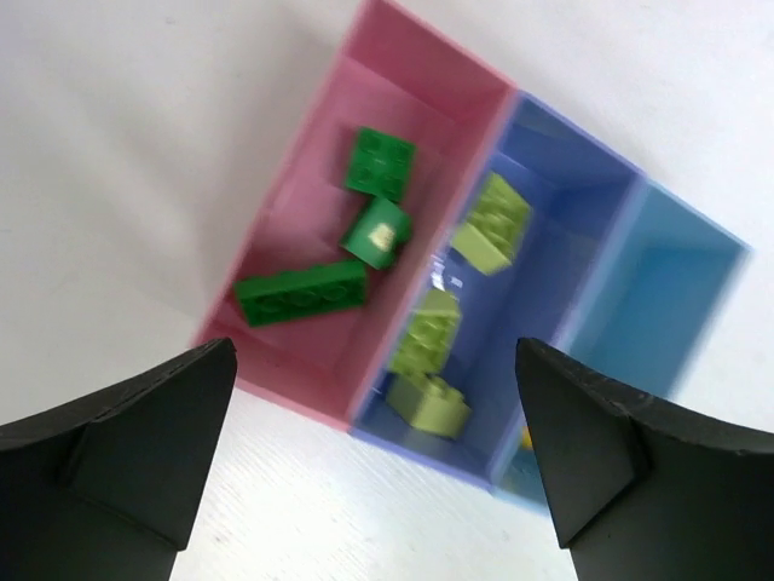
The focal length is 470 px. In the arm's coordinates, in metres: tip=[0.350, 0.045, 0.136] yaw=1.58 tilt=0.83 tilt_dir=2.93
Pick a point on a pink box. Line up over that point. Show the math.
Pink box: at (402, 81)
Where the gripper would land: (333, 312)
Offset right in the image ≈ 0.037 m
Offset up in the image ≈ 0.121 m
Image right, in the arm's axes = (cos(yaw), sin(yaw)) = (cos(1.58), sin(1.58)) = (-0.009, 1.000)
Image up, in the arm's axes = (-sin(yaw), cos(yaw)) = (-1.000, -0.009)
Move = offset right × image right + offset up × image up = 0.037 × (-0.009, 1.000) + 0.121 × (-1.000, -0.009) = (-0.121, 0.036) m
Goal = tip + move = (0.350, 0.045) + (-0.121, 0.036) = (0.229, 0.081) m
Distance to move = √((-0.121)² + 0.036²) = 0.126 m
Lined up already (within 0.02 m)? 0.126 ≥ 0.02, so no
